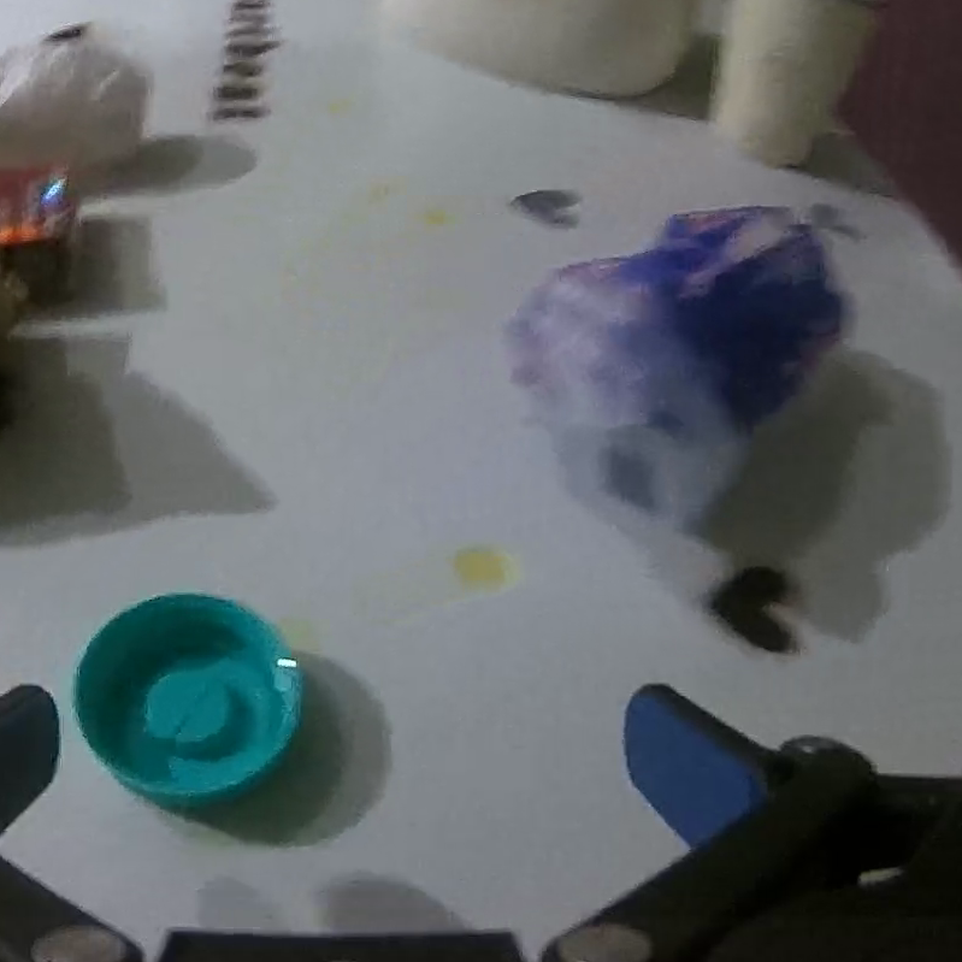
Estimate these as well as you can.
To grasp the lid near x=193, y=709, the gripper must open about 5.1 cm.
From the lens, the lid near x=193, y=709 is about 20.4 cm away.
